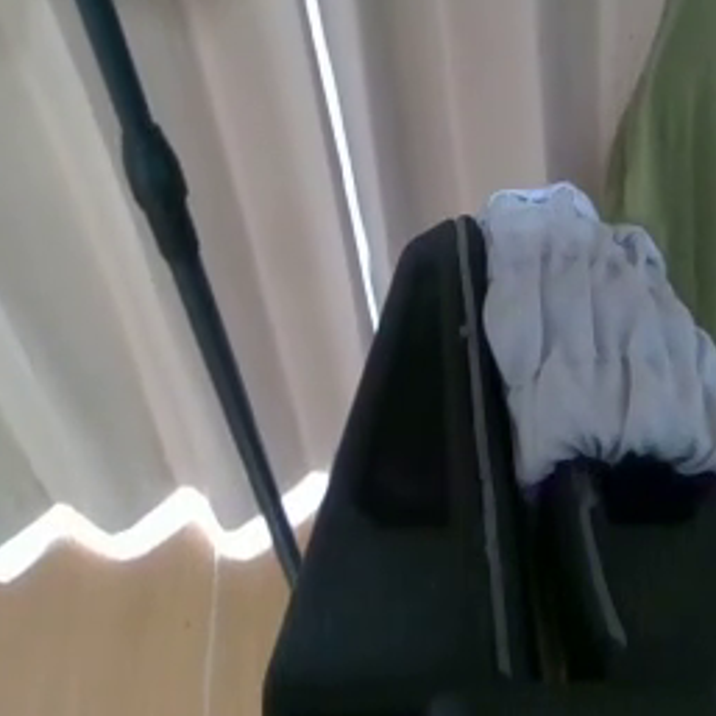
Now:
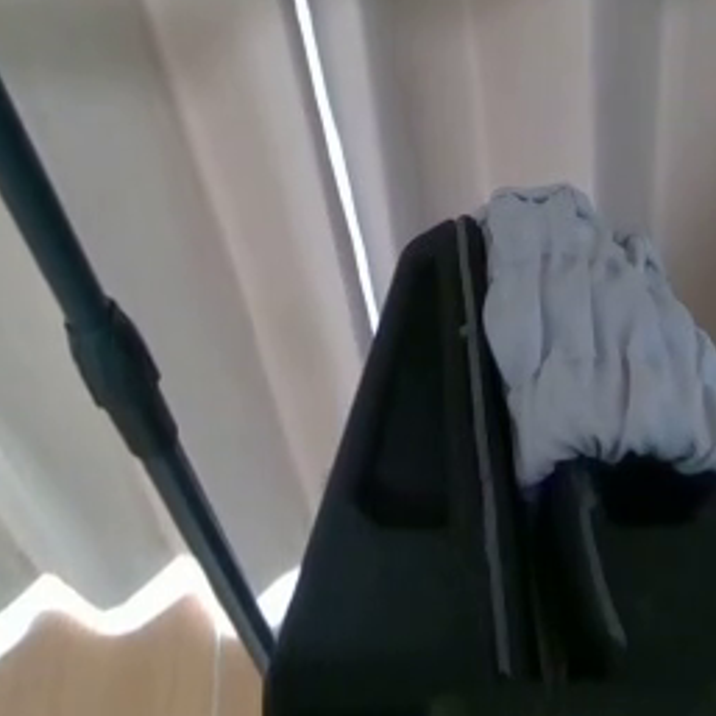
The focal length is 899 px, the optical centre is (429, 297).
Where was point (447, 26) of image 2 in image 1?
out of view
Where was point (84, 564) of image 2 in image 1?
[95, 488]
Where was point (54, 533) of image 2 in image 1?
[69, 457]
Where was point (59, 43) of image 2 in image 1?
out of view
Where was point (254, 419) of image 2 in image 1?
[254, 338]
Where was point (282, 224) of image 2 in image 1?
[281, 144]
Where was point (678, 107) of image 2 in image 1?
[614, 42]
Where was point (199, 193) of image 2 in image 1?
[210, 116]
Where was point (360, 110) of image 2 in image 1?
[347, 38]
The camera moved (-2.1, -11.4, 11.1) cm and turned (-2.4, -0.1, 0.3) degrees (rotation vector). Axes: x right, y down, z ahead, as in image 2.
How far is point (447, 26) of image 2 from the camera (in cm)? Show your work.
Match in image 1: out of view, so can't triangulate
Depth by eye: about 57.9 cm
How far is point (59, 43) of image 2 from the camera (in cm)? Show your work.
Match in image 1: out of view, so can't triangulate
Depth by eye: about 55.6 cm
